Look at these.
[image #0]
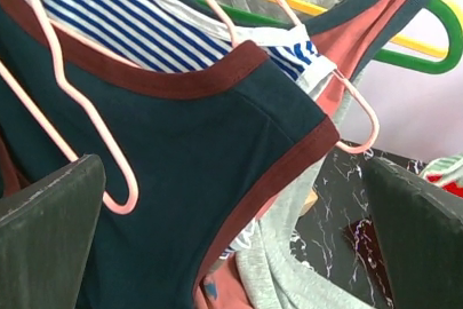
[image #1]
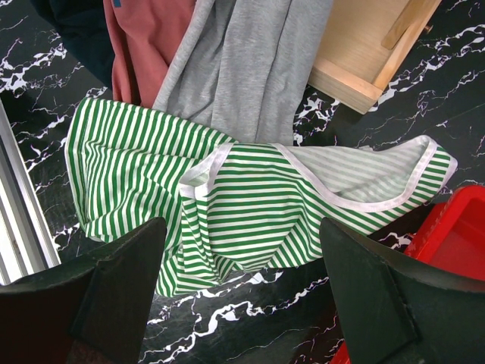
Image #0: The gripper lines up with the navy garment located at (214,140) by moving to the left.
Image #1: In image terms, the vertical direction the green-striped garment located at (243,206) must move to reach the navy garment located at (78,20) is up.
